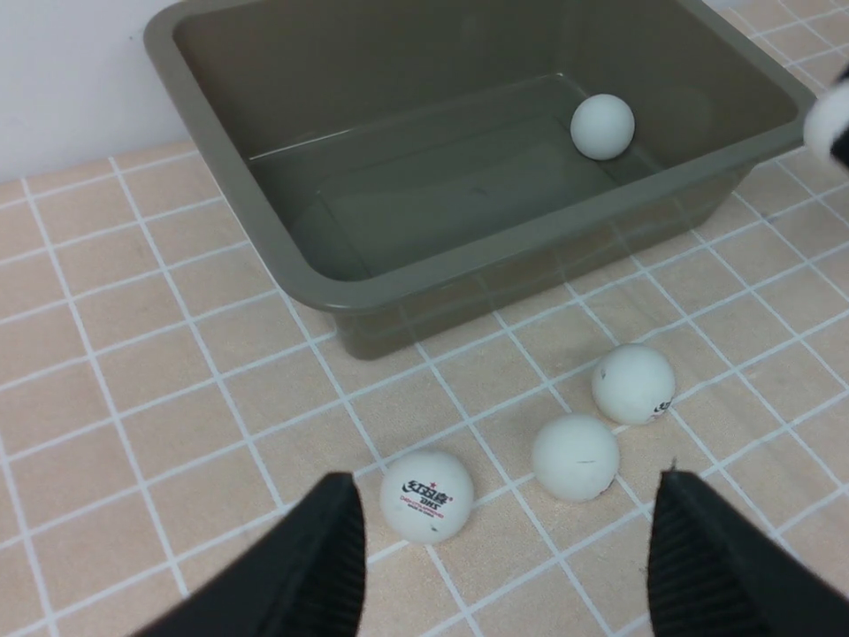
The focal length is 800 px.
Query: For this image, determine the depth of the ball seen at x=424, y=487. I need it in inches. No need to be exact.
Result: The ball seen at x=424, y=487 appears at a camera distance of 12 inches.
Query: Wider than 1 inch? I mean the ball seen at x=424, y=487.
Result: Yes.
